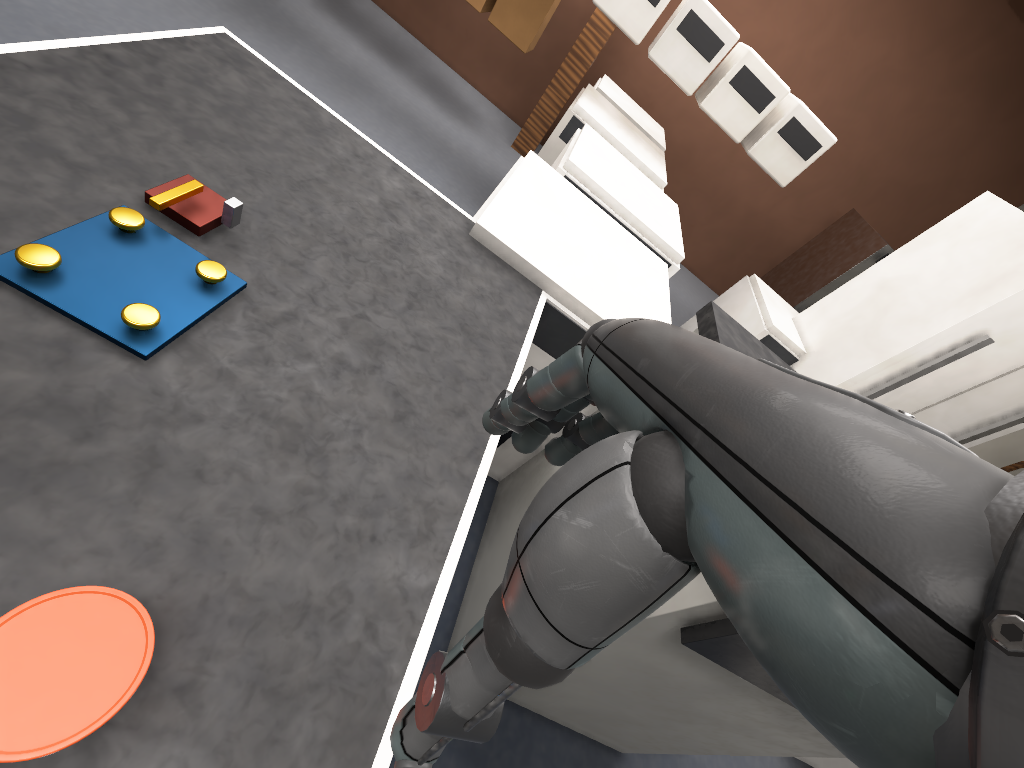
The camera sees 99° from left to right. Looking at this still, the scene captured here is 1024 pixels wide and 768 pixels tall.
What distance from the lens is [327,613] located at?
23.34 inches

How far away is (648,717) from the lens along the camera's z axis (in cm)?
133.1

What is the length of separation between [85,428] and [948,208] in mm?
6791

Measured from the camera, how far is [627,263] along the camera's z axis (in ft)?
5.83

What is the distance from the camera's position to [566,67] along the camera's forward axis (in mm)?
3981

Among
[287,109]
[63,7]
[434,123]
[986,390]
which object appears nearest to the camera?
[287,109]

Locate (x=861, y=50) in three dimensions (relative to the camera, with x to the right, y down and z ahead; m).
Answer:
(3.172, -3.027, 3.972)

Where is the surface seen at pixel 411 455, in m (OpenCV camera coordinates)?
(-0.183, 0.130, 0.797)

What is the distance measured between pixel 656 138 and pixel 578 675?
4.00 meters

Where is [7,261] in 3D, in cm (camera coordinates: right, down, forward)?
(-68.6, -16.6, 59.5)

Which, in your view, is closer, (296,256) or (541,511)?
(541,511)

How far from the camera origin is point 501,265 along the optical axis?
1.32 meters

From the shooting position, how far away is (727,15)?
4024mm

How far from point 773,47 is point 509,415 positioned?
5574mm

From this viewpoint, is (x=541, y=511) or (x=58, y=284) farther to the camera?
(x=58, y=284)

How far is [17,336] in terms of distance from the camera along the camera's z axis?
568 millimetres

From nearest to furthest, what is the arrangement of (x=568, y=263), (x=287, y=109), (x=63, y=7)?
(x=287, y=109), (x=568, y=263), (x=63, y=7)

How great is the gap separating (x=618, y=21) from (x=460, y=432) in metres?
3.18

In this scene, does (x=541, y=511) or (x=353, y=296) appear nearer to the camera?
(x=541, y=511)

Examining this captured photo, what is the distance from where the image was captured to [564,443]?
0.778 feet

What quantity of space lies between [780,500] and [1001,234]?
3562mm

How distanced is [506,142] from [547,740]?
4.79m

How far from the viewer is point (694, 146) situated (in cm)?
475.0
